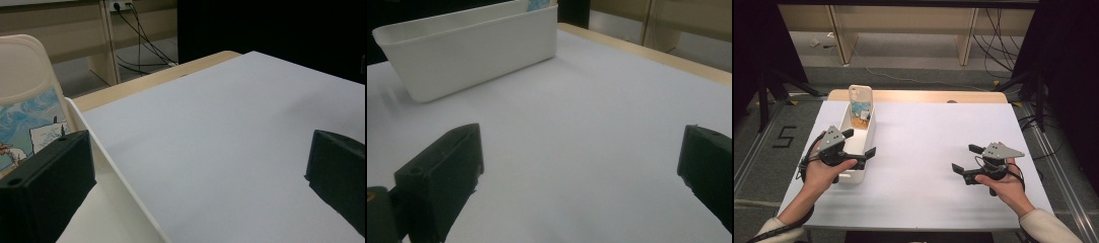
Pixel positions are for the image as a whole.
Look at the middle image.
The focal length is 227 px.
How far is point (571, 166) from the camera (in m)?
0.235
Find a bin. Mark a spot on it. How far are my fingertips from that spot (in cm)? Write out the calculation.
Where the fingertips would meet: pixel (576, 131), depth ≈ 11.2 cm
Bin: pixel (468, 45), depth ≈ 32.4 cm
Forward = object depth - fingertip depth = 32.4 - 11.2 = 21.2 cm
Right of the fingertips ≈ -13.9 cm
Down from the fingertips ≈ -11.2 cm
Total distance = √(forward² + right² + down²) = √(21.2² + (-13.9)² + (-11.2)²) = 27.7 cm
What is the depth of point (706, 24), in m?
1.391
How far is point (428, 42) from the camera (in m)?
0.291
